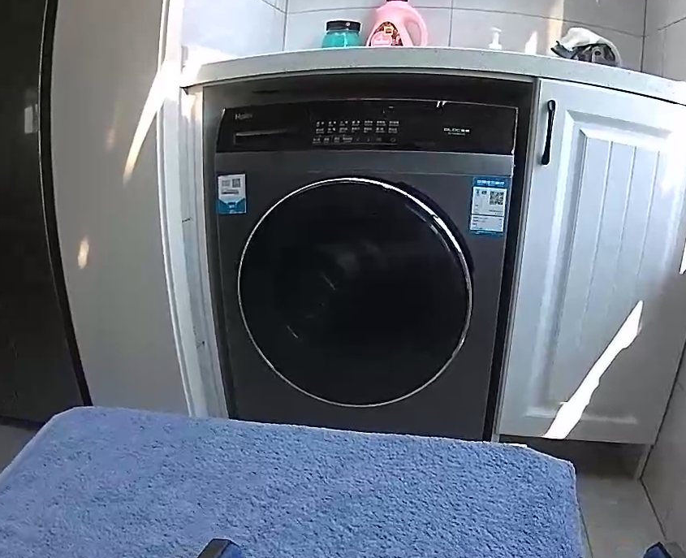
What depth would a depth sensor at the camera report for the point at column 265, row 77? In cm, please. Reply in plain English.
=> Close to 97.0 centimeters.
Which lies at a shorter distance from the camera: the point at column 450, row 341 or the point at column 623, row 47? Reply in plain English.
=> That would be the point at column 450, row 341.
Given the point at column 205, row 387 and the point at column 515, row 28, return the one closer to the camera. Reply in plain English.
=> The point at column 205, row 387 is closer.
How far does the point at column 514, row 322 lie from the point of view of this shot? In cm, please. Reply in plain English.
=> Estimated at 98.9 centimeters.
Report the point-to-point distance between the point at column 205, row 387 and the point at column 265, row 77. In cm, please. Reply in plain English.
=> Straight line: 72.3 centimeters.
